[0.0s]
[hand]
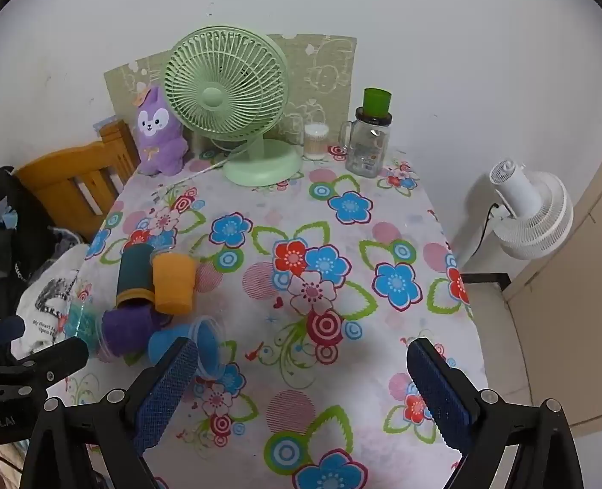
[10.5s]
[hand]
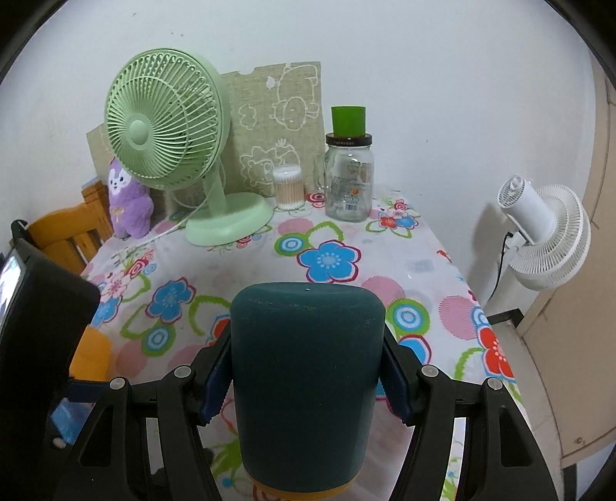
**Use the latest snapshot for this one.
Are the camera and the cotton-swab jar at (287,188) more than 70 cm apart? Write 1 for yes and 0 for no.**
0

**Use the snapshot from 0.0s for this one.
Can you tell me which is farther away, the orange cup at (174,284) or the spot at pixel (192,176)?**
The spot at pixel (192,176) lies farther out.

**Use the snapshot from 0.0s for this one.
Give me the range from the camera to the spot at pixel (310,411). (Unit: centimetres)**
The depth is 26.8 cm.

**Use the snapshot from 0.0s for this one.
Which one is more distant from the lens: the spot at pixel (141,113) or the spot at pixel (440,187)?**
The more distant is the spot at pixel (440,187).

